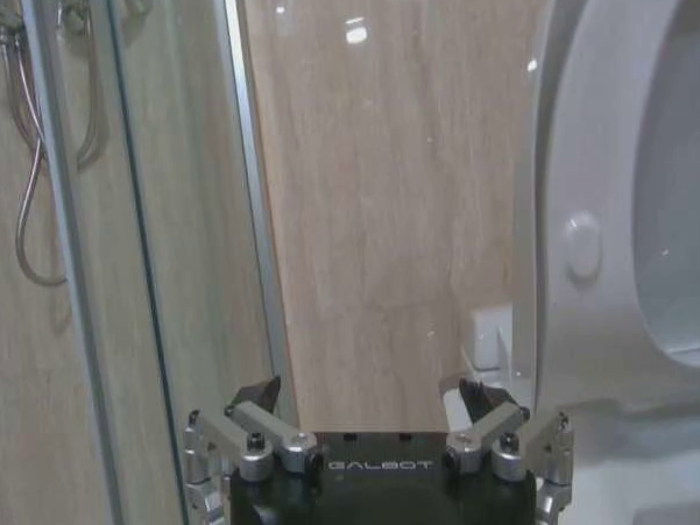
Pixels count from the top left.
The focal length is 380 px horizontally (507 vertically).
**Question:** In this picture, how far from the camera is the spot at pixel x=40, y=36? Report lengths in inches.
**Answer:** 14.8 inches

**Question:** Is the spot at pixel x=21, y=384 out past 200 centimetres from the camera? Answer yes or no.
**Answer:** no

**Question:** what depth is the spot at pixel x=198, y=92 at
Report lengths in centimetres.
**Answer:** 73.0 centimetres

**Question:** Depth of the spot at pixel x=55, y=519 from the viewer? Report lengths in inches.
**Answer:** 33.1 inches

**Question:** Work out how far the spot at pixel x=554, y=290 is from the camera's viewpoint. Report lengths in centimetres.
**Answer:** 39.3 centimetres

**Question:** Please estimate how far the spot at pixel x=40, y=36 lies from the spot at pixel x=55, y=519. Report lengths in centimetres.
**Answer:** 83.5 centimetres

